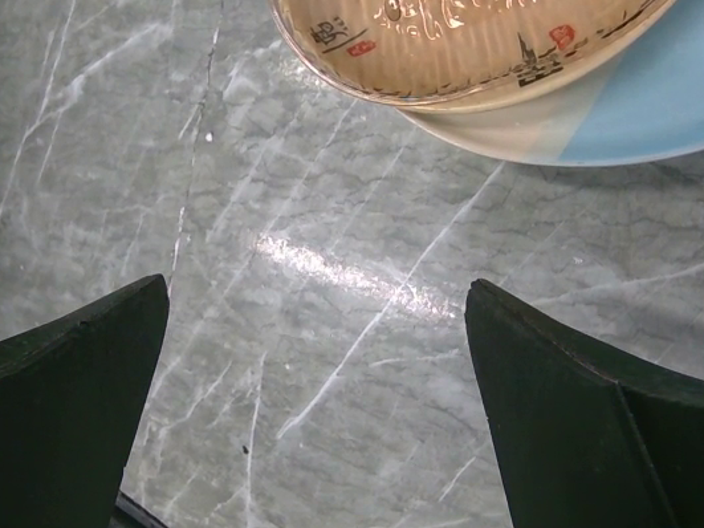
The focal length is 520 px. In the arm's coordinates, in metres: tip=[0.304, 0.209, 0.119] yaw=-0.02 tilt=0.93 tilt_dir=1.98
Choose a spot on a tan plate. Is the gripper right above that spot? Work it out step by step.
Tan plate: at (428, 9)
Going straight down, the gripper lands at: (434, 253)
Gap right in the image ≈ 0.015 m
Gap up in the image ≈ 0.093 m
Image right, in the arm's axes = (cos(yaw), sin(yaw)) = (cos(-0.02), sin(-0.02)) = (1.000, -0.020)
Image up, in the arm's axes = (-sin(yaw), cos(yaw)) = (0.020, 1.000)
Move = gap right × image right + gap up × image up = 0.015 × (1.000, -0.020) + 0.093 × (0.020, 1.000) = (0.017, 0.093) m
Goal = tip + move = (0.304, 0.209) + (0.017, 0.093) = (0.321, 0.302) m
Distance to move = √(0.017² + 0.093²) = 0.095 m
Lined up (within 0.02 m)? 0.095 ≥ 0.02, so no
